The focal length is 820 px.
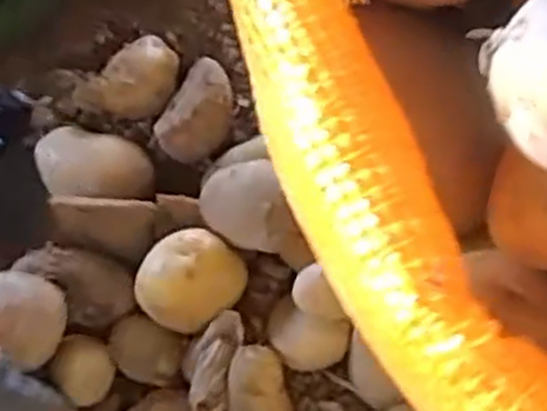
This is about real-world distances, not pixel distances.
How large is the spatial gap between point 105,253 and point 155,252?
4.7cm

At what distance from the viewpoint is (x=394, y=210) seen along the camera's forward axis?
0.622 feet

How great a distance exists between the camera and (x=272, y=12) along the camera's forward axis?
207 millimetres

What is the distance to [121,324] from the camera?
0.52 metres

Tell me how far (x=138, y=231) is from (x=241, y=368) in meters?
0.10

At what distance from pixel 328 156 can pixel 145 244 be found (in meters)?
0.34

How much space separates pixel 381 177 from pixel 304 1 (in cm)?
4.8

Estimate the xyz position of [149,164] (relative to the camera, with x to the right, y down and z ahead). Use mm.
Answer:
(-77, -28, 567)

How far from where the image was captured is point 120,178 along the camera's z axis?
0.56 m

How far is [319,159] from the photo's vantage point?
0.20 meters

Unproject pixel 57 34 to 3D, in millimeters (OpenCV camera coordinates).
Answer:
(-145, -120, 610)

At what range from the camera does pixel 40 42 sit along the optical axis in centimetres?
60.5

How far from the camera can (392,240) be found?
0.613ft

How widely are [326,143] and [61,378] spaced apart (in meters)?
0.36

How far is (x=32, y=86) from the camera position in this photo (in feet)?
1.99

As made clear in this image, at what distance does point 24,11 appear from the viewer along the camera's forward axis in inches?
23.45

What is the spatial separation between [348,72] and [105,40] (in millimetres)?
442

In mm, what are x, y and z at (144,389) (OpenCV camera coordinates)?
(-75, 112, 546)
